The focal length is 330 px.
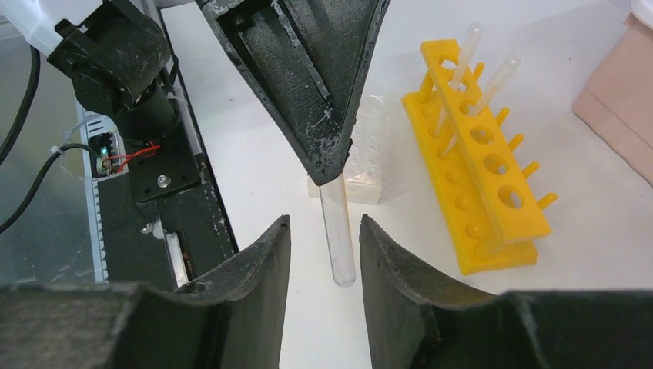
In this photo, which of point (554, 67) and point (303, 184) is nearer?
point (303, 184)

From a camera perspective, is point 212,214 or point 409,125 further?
point 409,125

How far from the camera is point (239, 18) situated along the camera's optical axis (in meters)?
0.12

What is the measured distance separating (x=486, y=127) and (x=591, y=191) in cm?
18.2

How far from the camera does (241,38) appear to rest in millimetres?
122

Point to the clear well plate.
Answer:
(370, 147)

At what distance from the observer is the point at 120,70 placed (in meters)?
0.28

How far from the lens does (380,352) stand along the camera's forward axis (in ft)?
0.30

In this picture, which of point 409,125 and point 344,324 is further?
point 409,125

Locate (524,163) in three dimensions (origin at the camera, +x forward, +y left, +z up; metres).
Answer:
(0.393, -0.233, 0.026)

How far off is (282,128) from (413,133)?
1.001 ft

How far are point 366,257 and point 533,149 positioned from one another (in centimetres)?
37.5

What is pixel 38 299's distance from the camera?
3.3 cm

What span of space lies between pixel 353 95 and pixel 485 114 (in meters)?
0.23

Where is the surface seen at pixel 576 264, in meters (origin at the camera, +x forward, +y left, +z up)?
(0.334, -0.251, -0.081)

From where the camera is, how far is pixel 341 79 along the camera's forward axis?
0.427 feet

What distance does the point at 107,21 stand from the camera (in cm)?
27.7

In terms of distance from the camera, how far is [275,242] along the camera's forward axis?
0.11 metres
